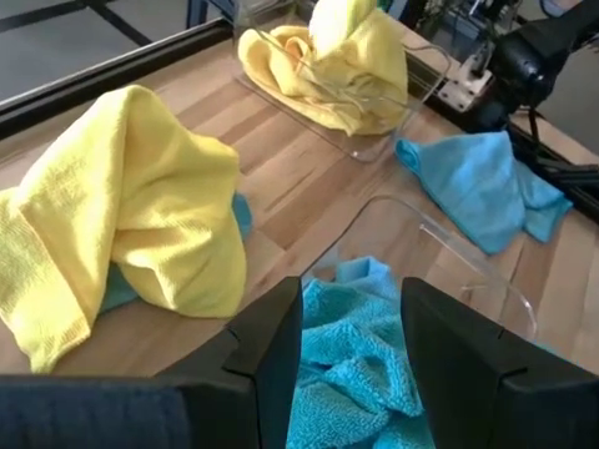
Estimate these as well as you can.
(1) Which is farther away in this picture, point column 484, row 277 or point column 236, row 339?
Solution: Farther: point column 484, row 277
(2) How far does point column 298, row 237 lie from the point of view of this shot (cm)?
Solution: I'd say 42.6 cm.
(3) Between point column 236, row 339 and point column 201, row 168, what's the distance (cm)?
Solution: I get 30.2 cm.
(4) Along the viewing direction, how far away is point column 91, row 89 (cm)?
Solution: The depth is 45.1 cm.
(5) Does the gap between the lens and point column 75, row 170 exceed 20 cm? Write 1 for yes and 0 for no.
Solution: 1
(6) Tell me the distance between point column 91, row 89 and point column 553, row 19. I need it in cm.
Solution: I'd say 58.0 cm.
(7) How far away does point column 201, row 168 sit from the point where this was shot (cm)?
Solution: Depth: 35.5 cm.
